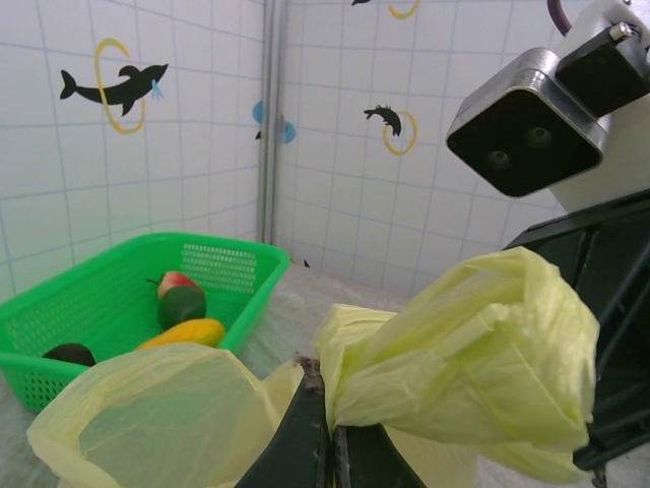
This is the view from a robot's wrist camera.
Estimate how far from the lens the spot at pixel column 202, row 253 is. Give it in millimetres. 684
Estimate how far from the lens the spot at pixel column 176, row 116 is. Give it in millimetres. 672
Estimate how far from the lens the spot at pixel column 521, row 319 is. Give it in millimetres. 76
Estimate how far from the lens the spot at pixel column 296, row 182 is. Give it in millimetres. 901
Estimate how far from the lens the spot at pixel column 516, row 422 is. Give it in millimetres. 77
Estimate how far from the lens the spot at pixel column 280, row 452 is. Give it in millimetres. 58
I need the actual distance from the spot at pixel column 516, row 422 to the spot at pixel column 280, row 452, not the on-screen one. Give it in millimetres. 48
